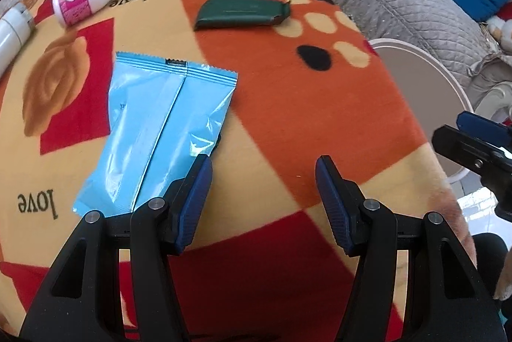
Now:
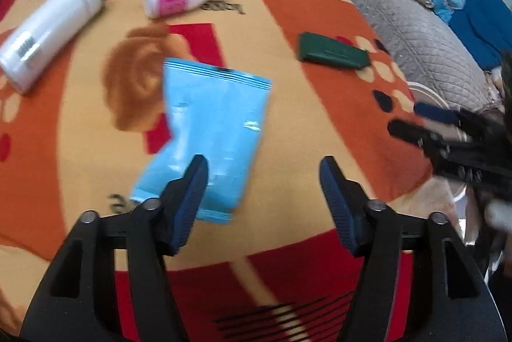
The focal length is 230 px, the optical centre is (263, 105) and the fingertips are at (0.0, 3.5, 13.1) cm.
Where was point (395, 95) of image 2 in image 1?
[337, 47]
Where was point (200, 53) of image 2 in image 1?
[94, 49]
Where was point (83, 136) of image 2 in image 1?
[7, 146]
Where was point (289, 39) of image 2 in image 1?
[189, 10]
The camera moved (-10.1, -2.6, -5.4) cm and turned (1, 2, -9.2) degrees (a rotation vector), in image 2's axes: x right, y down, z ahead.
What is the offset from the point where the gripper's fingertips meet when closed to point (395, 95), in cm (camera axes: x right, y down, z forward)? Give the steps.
In image 1: (337, 47)
Lens distortion: too large to triangulate
Estimated depth ≈ 26.7 cm
Right of the camera ≈ 17.5 cm
Down from the camera ≈ -1.4 cm
From the fingertips = (right, down, depth) − fingertips = (17.5, -1.4, 26.7) − (0.0, 3.5, 13.1) = (17.5, -4.9, 13.6) cm
Between the fingers? no
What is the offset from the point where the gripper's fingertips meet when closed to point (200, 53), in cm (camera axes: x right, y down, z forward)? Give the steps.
In image 1: (94, 49)
Lens distortion: too large to triangulate
Estimated depth ≈ 23.3 cm
Right of the camera ≈ -6.7 cm
Down from the camera ≈ -5.6 cm
From the fingertips = (right, down, depth) − fingertips = (-6.7, -5.6, 23.3) − (0.0, 3.5, 13.1) = (-6.7, -9.1, 10.2) cm
Between the fingers? no
